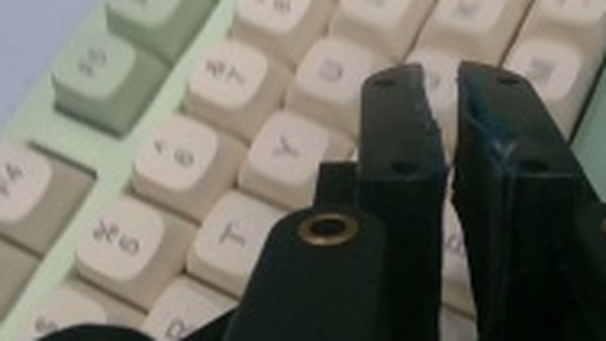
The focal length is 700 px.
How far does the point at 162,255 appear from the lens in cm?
13.1

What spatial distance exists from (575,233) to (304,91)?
0.250 feet

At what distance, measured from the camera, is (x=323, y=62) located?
5.55 inches

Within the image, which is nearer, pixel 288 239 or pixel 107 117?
pixel 288 239

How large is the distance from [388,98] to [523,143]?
2.4cm

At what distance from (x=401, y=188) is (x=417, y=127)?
0.014 meters

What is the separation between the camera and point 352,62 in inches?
5.50

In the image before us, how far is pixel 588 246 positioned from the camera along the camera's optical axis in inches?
2.67

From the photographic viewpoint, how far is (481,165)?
0.085 meters

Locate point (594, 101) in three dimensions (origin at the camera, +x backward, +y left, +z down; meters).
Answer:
(-0.126, -0.055, -0.013)

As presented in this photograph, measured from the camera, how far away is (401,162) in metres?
0.082

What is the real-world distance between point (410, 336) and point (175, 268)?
6.2 cm

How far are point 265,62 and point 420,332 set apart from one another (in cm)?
7.6

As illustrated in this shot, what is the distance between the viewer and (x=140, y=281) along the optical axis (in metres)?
0.130

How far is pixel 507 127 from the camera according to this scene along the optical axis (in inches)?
3.42

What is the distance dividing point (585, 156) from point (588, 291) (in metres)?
0.059

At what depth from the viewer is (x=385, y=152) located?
85 millimetres

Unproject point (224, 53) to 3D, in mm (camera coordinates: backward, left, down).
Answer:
(-145, 15, -24)

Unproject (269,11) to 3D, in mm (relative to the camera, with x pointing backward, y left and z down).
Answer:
(-147, 6, -33)

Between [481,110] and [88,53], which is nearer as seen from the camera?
[481,110]
